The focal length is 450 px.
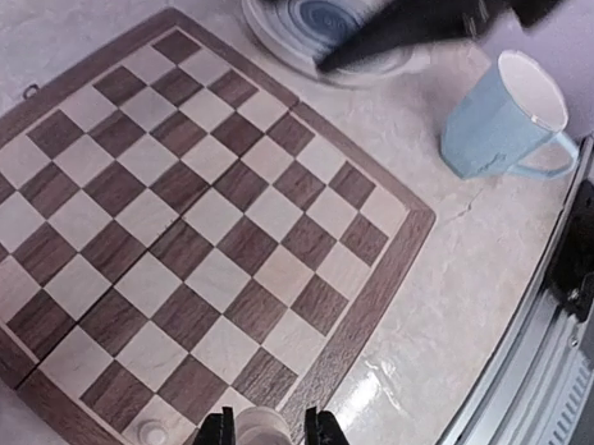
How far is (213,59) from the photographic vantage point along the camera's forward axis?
1.112 feet

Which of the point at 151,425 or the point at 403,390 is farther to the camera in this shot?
the point at 403,390

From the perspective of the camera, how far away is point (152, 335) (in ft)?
0.792

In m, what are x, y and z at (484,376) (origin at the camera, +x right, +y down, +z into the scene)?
(0.155, 0.127, 0.337)

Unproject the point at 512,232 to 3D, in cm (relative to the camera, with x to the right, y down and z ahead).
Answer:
(21.4, 1.1, 41.5)

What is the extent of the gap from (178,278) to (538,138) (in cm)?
29.6

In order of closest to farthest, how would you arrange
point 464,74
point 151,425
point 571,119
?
point 151,425, point 464,74, point 571,119

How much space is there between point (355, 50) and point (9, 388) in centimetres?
23.7

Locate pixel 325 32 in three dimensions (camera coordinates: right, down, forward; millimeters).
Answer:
(31, -189, 423)

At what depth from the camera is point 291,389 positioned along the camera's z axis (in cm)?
25.8

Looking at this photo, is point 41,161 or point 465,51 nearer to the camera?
point 41,161

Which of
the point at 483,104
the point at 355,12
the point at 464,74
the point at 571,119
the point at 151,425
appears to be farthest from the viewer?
the point at 571,119

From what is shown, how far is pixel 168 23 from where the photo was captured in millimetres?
340

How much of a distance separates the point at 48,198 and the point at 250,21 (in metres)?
0.246

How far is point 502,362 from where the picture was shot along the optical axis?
34.8cm

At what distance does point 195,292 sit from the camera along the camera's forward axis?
0.261m

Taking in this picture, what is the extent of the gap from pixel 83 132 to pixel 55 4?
0.173 metres

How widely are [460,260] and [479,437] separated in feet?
0.495

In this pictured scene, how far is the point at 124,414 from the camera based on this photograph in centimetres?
21.8

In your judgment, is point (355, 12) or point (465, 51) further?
point (465, 51)

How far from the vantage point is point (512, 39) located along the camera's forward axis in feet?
1.807

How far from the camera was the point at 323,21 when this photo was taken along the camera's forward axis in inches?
16.95

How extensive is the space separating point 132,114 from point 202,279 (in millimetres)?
127
